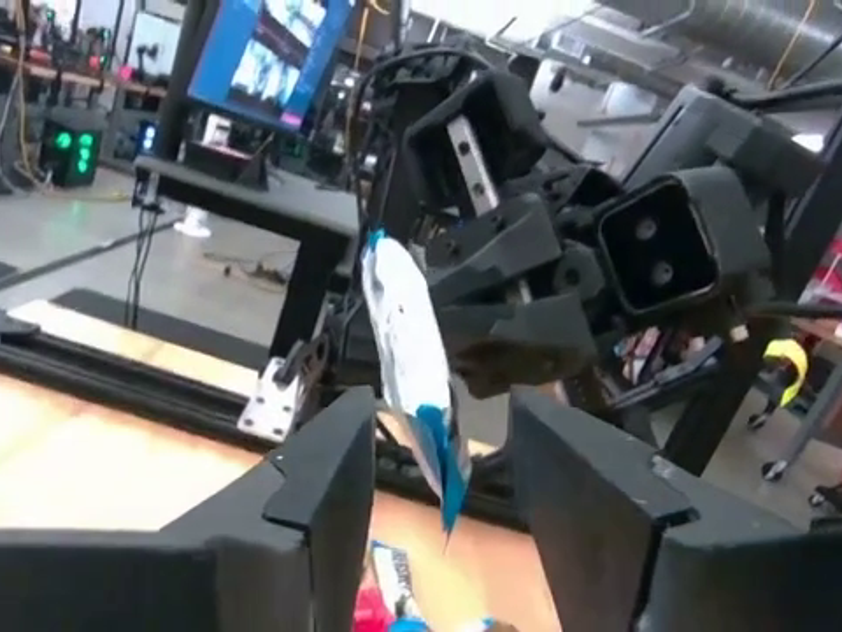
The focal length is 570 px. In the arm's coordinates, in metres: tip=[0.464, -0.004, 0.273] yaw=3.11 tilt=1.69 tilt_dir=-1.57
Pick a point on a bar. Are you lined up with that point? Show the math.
Bar: pixel (409, 362)
Spot straight below the gripper: (440, 420)
Error right in the image ≈ -0.008 m
Error up in the image ≈ 0.010 m
Image right, in the arm's axes = (cos(yaw), sin(yaw)) = (cos(3.11), sin(3.11)) = (-1.000, 0.032)
Image up, in the arm's axes = (-sin(yaw), cos(yaw)) = (-0.032, -1.000)
Move = error right · image right + error up · image up = -0.008 · (-1.000, 0.032) + 0.010 · (-0.032, -1.000) = (0.008, -0.010) m
New position = tip + move = (0.464, -0.004) + (0.008, -0.010) = (0.472, -0.014) m
Distance to move = √(0.008² + (-0.010)²) = 0.013 m
Lined up (within 0.02 m)? 0.013 < 0.02, so yes
